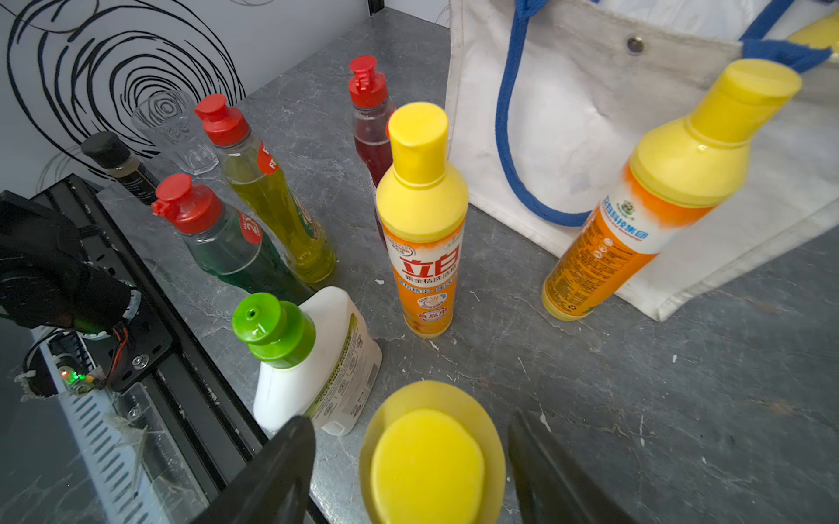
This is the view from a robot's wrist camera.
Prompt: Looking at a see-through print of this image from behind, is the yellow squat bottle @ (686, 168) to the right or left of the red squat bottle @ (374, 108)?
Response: left

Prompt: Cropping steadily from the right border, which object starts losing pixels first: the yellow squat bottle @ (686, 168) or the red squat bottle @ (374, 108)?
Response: the yellow squat bottle

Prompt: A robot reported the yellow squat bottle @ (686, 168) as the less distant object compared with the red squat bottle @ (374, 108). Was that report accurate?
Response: yes

